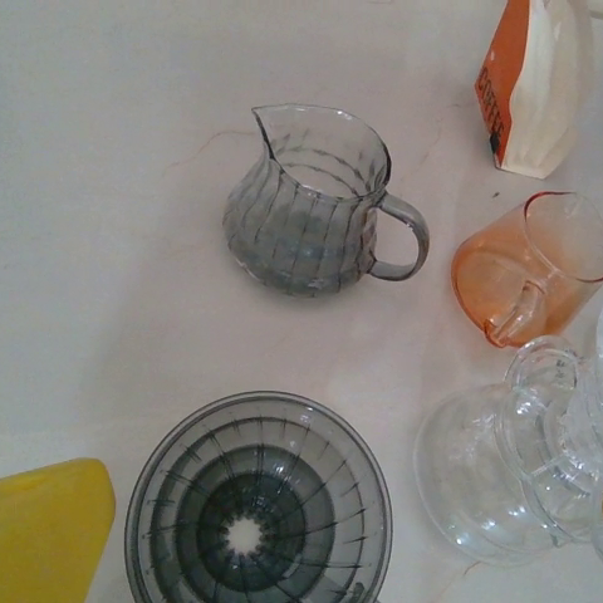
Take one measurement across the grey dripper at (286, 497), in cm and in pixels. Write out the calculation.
Real size ≈ 10.4 cm
Edges: (131, 497), (386, 497)
Size in pixels = 386 − 131 = 255 px
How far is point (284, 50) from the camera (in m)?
0.47
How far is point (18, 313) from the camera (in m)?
0.28
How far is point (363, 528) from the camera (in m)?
0.22
